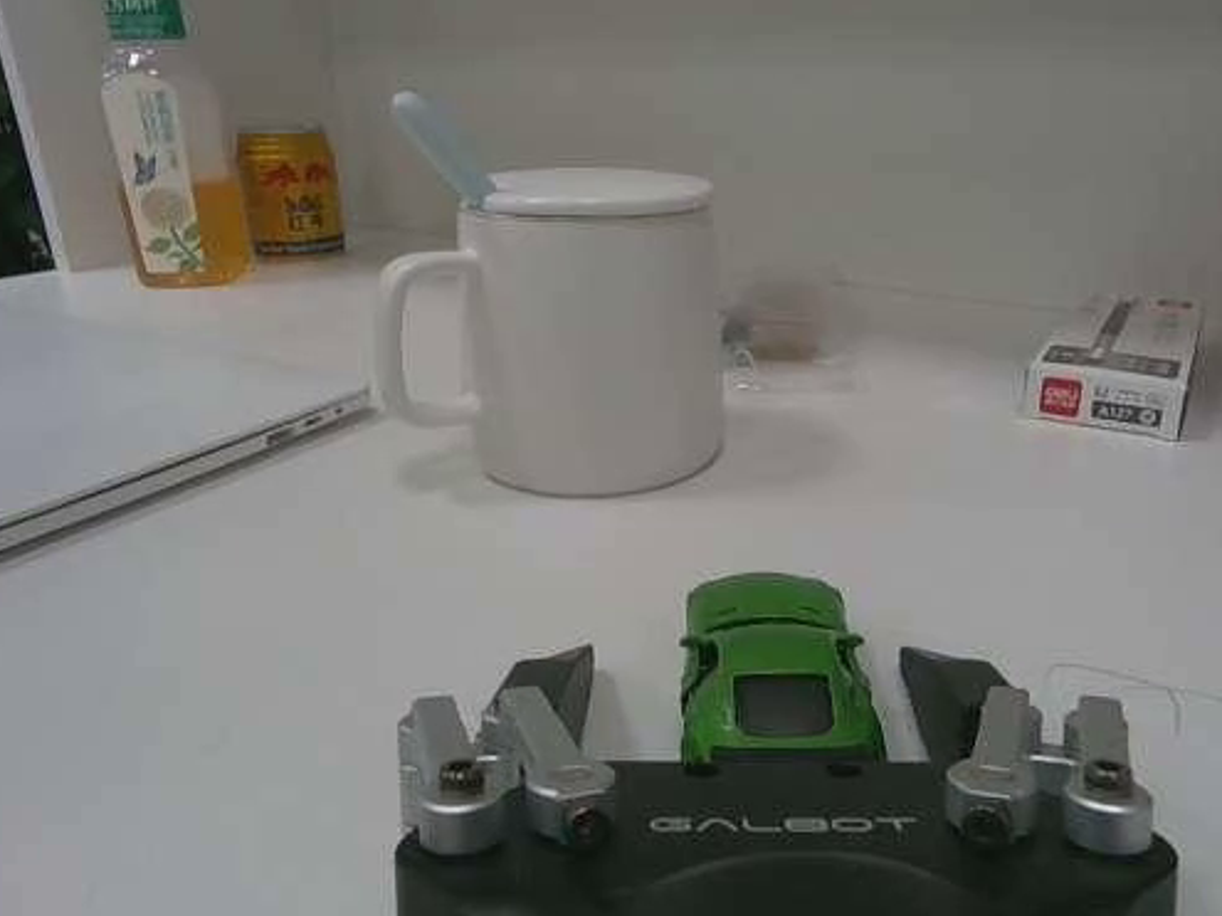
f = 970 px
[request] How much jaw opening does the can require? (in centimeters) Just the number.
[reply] 6.0
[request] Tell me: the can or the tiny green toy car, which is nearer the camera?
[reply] tiny green toy car
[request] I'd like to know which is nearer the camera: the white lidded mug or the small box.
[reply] white lidded mug
